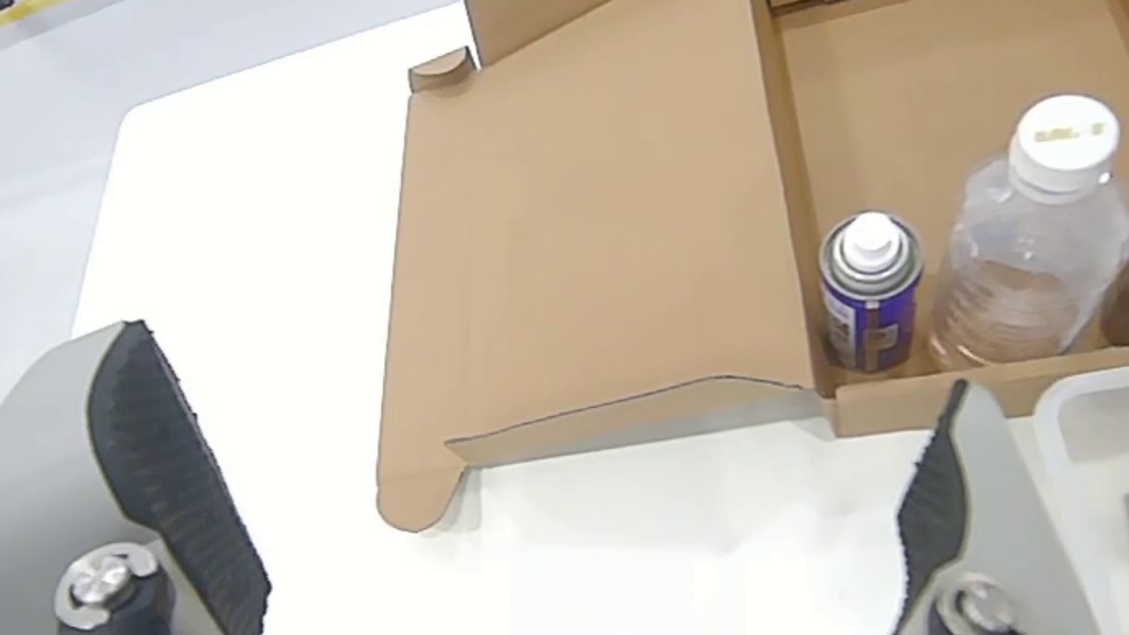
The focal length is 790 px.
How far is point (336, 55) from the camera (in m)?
0.657
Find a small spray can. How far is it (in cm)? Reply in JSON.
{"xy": [871, 262], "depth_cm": 34.1}
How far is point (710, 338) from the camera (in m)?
0.403
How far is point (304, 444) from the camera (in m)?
0.521
